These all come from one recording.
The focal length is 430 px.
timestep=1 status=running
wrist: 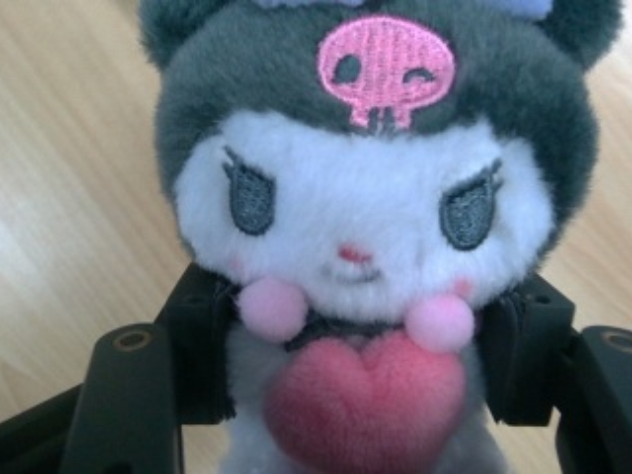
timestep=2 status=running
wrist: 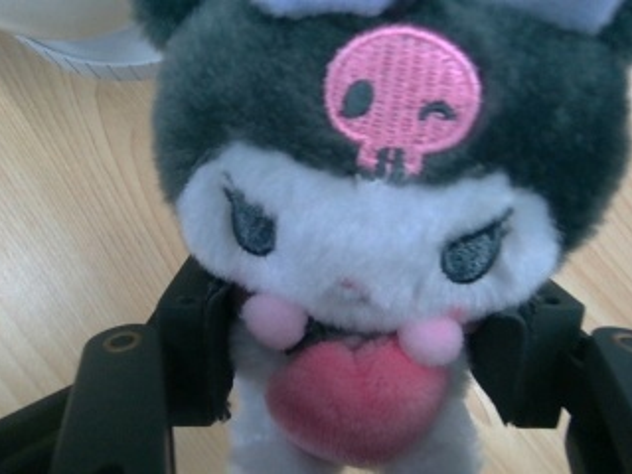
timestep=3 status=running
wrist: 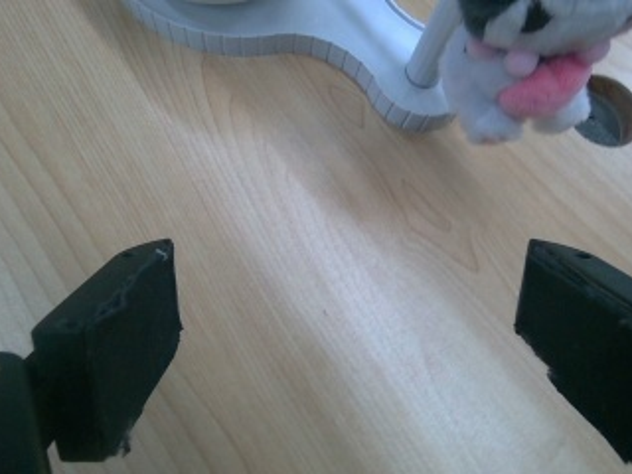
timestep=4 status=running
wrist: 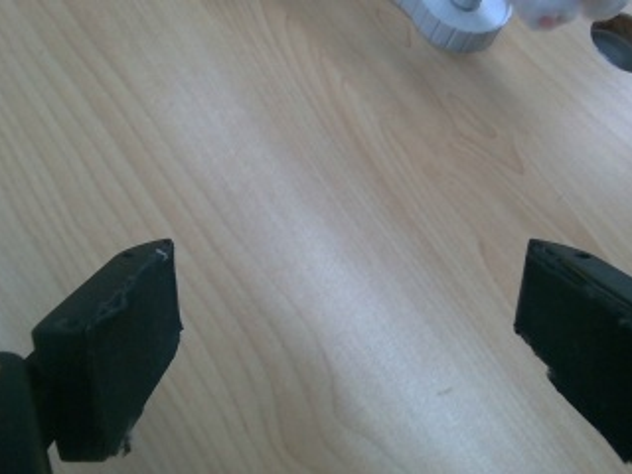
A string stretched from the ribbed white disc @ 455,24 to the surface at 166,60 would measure 165 millimeters.
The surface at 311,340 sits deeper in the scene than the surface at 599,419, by 121 millimeters.
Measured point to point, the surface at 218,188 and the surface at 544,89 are 202 millimeters apart.
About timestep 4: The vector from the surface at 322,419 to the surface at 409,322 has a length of 59 millimeters.
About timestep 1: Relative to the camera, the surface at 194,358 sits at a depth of 74 millimeters.
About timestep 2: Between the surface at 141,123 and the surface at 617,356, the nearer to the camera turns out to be the surface at 617,356.
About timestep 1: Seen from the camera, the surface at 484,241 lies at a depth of 69 millimeters.
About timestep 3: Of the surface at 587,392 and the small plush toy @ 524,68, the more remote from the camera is the small plush toy @ 524,68.
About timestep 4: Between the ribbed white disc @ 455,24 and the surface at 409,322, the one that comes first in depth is the surface at 409,322.
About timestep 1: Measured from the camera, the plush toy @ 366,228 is 66 millimeters away.
